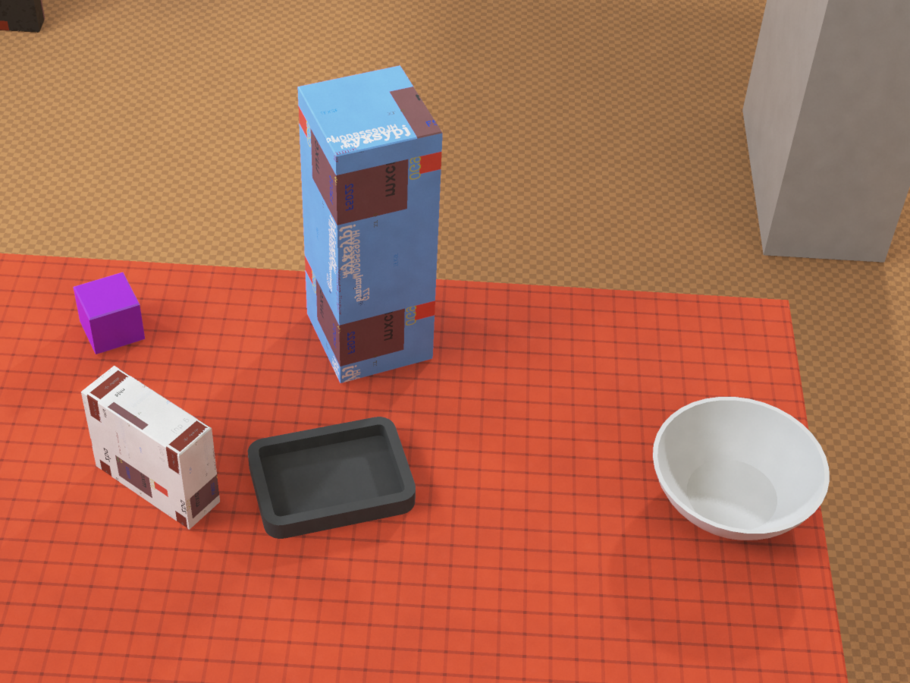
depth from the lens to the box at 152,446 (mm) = 937
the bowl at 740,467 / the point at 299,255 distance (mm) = 1292
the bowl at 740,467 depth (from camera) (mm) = 1025
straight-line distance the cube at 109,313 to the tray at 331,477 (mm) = 199
